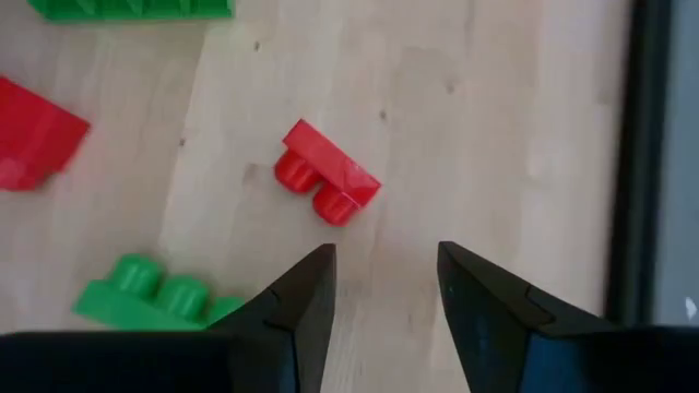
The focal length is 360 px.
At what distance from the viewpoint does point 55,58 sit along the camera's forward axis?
9.43 inches

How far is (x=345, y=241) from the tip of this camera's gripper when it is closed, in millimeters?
124

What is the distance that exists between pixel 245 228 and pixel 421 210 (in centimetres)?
11.6

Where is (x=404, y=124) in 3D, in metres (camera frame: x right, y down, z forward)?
(0.037, -0.050, 0.243)

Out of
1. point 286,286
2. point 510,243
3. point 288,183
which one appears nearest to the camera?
point 286,286

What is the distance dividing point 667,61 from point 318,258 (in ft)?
0.980

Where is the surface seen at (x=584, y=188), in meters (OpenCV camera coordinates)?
(0.161, -0.007, 0.242)

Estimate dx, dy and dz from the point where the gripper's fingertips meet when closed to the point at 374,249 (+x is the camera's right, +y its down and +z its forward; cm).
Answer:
(0.4, 1.5, 12.2)

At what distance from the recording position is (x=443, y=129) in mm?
243

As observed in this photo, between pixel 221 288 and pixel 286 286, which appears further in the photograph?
pixel 221 288

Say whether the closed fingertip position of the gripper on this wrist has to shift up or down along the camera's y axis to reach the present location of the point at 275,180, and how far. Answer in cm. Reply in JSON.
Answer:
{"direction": "up", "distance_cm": 3.0}

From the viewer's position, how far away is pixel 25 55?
239 millimetres

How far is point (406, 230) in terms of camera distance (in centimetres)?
23.4

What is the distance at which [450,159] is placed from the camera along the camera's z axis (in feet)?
0.790

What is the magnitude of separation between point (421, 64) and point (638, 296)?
0.210 meters

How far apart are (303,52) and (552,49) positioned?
0.180 meters

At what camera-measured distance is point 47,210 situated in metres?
0.227

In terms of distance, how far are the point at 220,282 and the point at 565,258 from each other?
0.228 metres

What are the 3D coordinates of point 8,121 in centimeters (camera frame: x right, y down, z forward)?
(-19.8, -4.4, 20.2)

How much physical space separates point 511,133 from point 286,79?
0.161 metres

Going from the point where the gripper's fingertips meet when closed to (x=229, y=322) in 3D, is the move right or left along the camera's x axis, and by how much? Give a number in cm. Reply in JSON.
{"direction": "left", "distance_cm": 3.2}

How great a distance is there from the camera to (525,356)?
6.0 centimetres

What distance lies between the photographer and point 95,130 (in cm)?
23.4

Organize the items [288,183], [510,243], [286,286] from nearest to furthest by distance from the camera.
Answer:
[286,286] → [288,183] → [510,243]

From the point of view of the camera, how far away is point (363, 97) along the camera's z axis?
0.244 meters

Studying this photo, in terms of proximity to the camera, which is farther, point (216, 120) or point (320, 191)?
point (216, 120)
